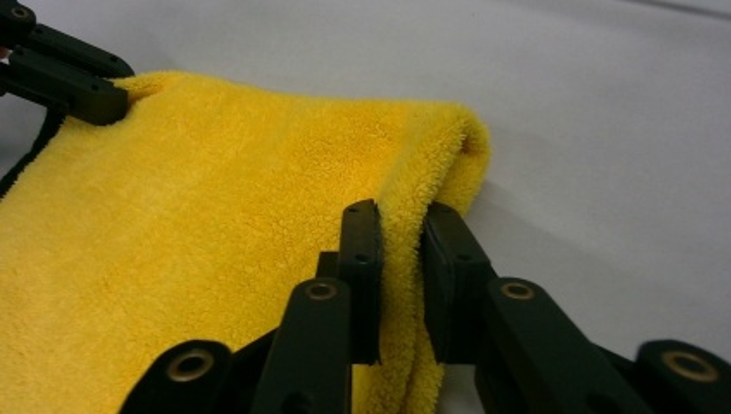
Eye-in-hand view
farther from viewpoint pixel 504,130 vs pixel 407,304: pixel 504,130
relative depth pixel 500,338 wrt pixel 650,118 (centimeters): -5.6
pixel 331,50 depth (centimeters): 17.3
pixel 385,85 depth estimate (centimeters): 15.5
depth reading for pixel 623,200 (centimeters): 10.9
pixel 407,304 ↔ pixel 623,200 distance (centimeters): 7.4
